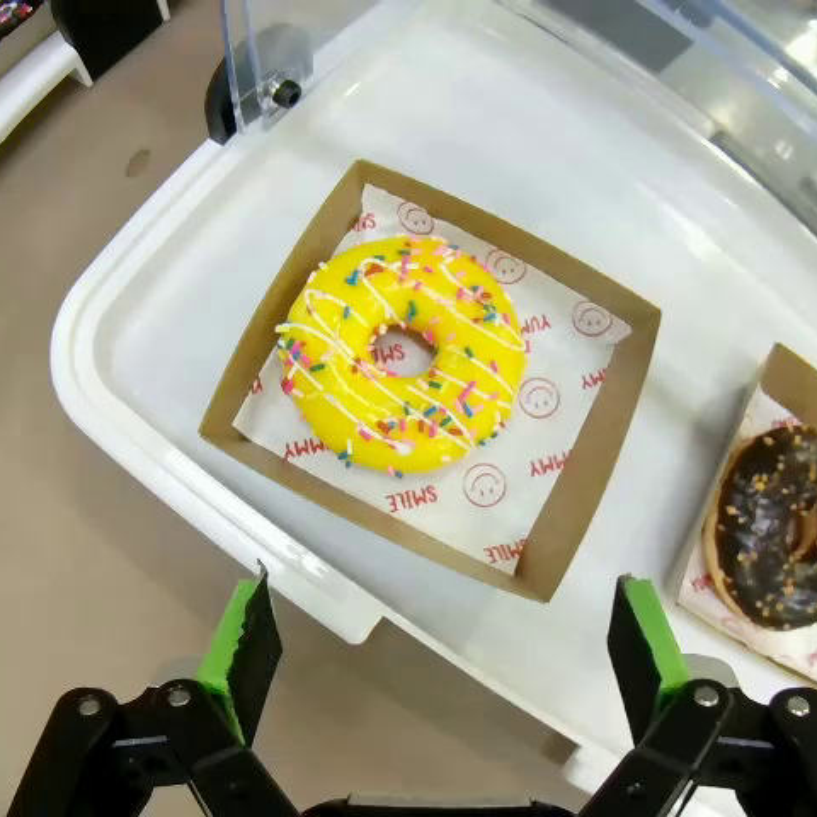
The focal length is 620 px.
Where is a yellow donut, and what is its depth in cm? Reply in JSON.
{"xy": [385, 421], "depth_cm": 21.4}
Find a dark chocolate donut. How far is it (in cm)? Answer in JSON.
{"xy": [787, 526], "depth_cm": 23.1}
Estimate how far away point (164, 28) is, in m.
0.273
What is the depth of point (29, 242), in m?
0.246
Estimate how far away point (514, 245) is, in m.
0.247
